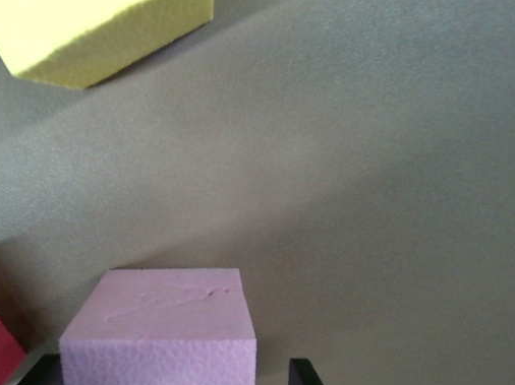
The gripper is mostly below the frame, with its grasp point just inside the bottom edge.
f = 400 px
1. Tell me the horizontal and vertical moves to align the end effector with the pink foam cube located at x=163, y=375.
Left 0.1 cm; up 2.1 cm.
